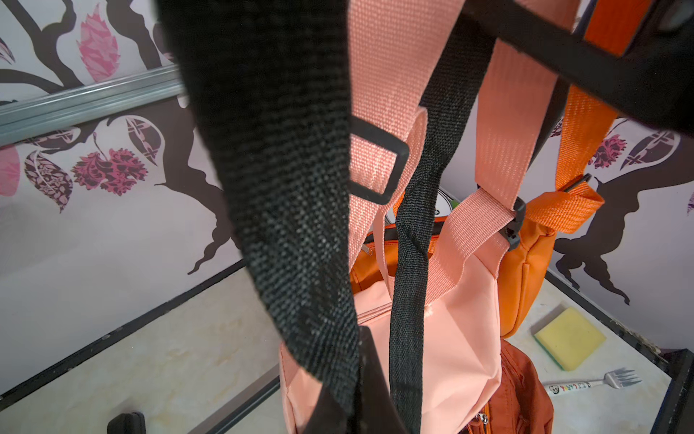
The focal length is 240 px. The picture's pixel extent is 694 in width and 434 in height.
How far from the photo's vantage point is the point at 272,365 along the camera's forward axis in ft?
1.568

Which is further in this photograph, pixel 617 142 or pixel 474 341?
pixel 617 142

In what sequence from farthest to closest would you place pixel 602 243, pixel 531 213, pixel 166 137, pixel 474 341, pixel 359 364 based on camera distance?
pixel 602 243 → pixel 166 137 → pixel 474 341 → pixel 531 213 → pixel 359 364

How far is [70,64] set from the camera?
292 mm

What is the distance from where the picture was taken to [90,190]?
37.7 cm

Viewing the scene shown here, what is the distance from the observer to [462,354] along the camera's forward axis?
0.272 m

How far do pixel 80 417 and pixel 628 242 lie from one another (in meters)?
1.095

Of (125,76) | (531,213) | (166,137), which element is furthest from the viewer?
(166,137)

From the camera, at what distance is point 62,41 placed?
27.9 cm

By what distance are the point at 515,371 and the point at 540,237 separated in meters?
0.323

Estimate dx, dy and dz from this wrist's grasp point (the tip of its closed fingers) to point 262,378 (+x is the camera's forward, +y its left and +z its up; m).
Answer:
(0.368, 0.166, -0.255)

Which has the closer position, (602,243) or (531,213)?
(531,213)

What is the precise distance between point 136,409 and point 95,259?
261mm

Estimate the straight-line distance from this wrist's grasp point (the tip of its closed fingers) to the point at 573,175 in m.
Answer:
0.199

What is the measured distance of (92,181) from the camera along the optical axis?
372 millimetres

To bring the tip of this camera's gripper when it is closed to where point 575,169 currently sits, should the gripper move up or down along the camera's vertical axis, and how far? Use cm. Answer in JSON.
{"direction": "up", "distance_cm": 7.7}

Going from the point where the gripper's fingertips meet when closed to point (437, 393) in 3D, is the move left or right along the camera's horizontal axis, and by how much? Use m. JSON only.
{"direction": "right", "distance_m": 0.091}

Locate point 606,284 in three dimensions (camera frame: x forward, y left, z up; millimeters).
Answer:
(573, -608, -169)

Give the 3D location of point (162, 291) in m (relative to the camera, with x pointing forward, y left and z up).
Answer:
(0.552, 0.427, -0.177)

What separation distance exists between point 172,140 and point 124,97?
9.3 cm

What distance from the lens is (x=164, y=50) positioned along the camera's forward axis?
13.30 inches

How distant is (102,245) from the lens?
0.429m

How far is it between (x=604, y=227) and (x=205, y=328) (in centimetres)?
88.7

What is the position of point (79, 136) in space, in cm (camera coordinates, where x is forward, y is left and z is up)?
(33.5, 37.4, 9.3)

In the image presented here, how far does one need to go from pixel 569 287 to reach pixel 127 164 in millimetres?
995

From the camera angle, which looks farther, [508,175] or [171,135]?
[171,135]

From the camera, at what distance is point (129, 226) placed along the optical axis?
17.30 inches
